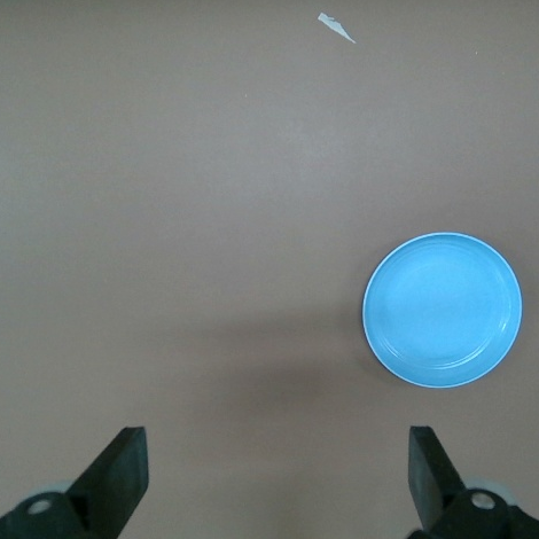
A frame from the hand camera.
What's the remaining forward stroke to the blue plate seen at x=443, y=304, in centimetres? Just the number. 40.4
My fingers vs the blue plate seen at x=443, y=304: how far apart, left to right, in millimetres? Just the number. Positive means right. 183
